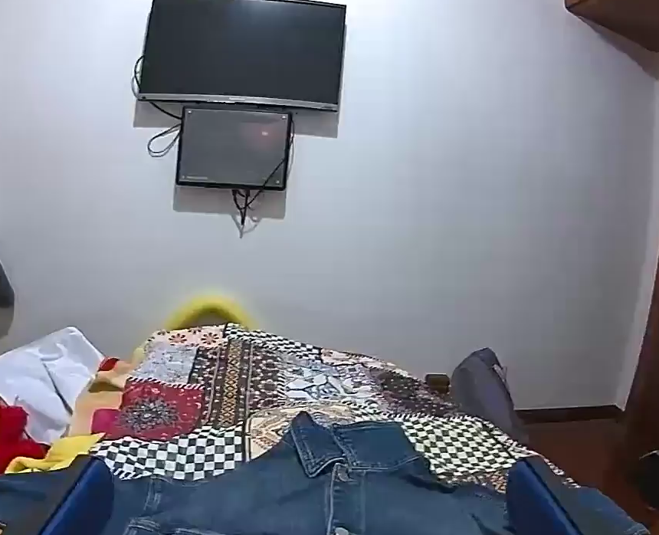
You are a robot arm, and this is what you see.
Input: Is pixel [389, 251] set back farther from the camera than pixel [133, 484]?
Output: yep
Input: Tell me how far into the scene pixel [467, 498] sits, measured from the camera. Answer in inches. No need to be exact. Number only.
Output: 22
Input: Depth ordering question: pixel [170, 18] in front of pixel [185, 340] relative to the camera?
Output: nope
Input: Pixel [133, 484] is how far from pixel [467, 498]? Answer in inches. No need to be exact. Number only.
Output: 18
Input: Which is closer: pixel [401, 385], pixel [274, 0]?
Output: pixel [401, 385]
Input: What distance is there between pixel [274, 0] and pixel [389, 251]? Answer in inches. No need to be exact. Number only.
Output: 43
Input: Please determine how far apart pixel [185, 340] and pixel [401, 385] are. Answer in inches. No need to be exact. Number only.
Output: 20
